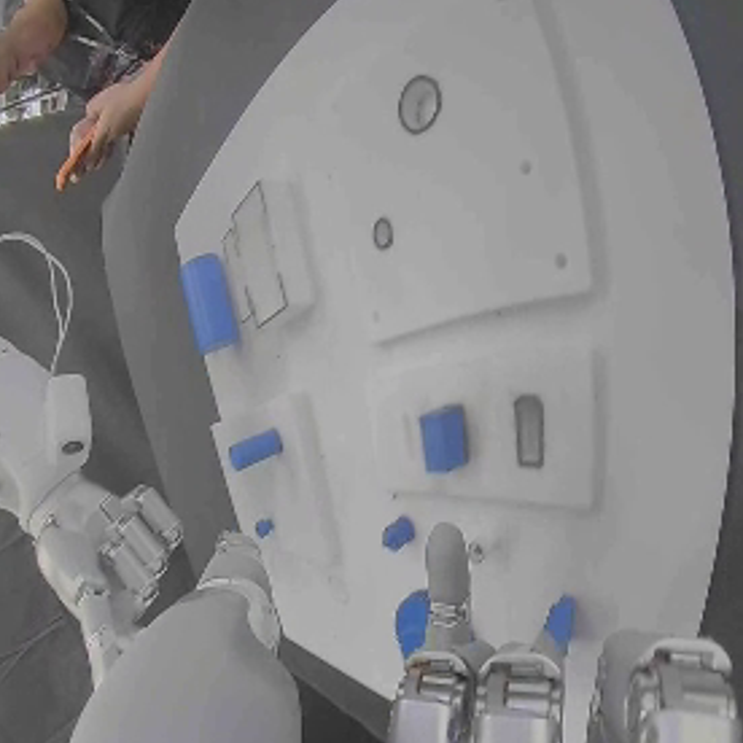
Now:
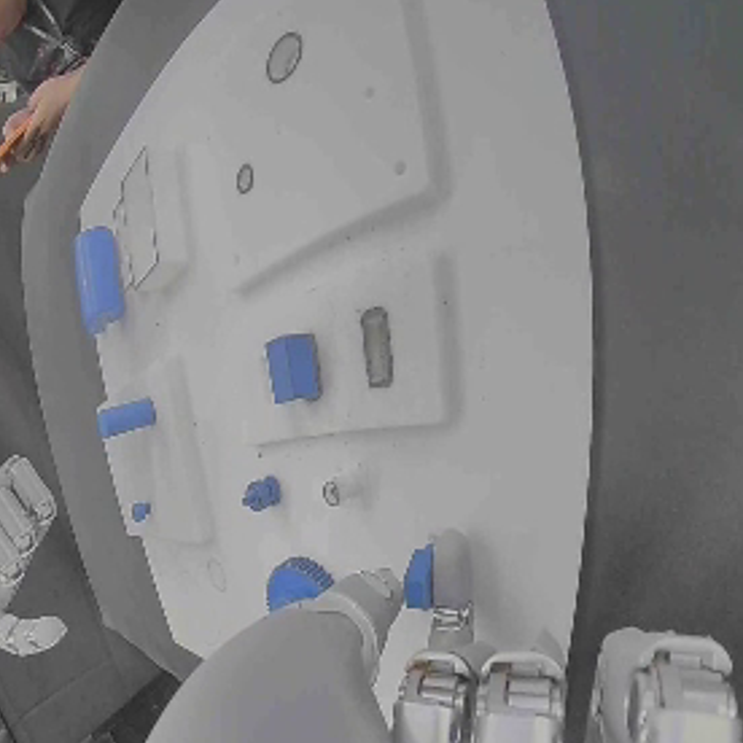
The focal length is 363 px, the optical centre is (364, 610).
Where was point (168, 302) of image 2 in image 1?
[290, 337]
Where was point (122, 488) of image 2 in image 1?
[241, 503]
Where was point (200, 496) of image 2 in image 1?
[329, 525]
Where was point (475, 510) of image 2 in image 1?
[608, 584]
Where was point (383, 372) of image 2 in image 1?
[534, 454]
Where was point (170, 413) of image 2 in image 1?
[298, 446]
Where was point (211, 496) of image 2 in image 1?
[340, 525]
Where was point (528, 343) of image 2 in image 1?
[671, 448]
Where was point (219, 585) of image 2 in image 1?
[343, 603]
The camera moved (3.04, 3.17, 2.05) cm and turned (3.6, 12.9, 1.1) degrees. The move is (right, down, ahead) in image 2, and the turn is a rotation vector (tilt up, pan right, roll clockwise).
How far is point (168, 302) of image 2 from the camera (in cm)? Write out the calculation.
In image 1: (290, 337)
Lens distortion: too large to triangulate
Depth by eye: about 19.1 cm
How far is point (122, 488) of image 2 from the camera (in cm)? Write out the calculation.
In image 1: (241, 503)
Lens distortion: too large to triangulate
Depth by eye: about 29.4 cm
